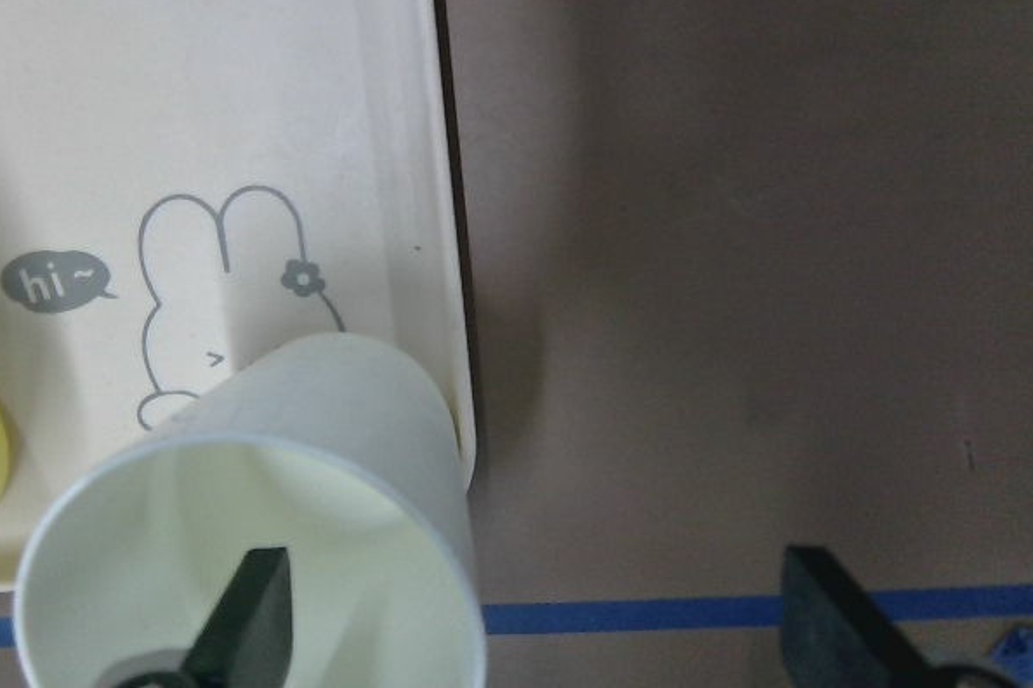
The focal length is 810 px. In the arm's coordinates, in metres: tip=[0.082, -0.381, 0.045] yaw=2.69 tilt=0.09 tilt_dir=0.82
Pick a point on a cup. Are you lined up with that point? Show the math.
Cup: pixel (322, 454)
Spot straight below the gripper: (535, 450)
Gap right in the picture ≈ -0.035 m
Gap up in the picture ≈ 0.038 m
Picture right, in the arm's axes = (cos(yaw), sin(yaw)) = (cos(2.69), sin(2.69)) = (-0.900, 0.436)
Picture up, in the arm's axes = (-sin(yaw), cos(yaw)) = (-0.436, -0.900)
Move = gap right × picture right + gap up × picture up = -0.035 × (-0.900, 0.436) + 0.038 × (-0.436, -0.900) = (0.015, -0.049) m
Target = tip + move = (0.082, -0.381) + (0.015, -0.049) = (0.097, -0.430) m
Distance to move = √(0.015² + (-0.049)²) = 0.051 m
Lined up (within 0.02 m)? 0.051 ≥ 0.02, so no
